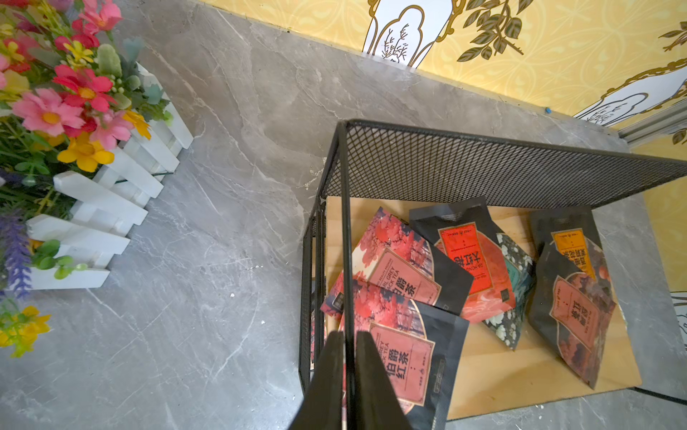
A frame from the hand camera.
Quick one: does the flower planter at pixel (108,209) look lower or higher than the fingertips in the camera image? higher
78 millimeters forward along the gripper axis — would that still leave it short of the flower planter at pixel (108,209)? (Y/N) Y
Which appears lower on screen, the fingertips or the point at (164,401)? the point at (164,401)
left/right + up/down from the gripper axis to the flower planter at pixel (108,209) 24.3 centimeters to the left and 2.4 centimeters down
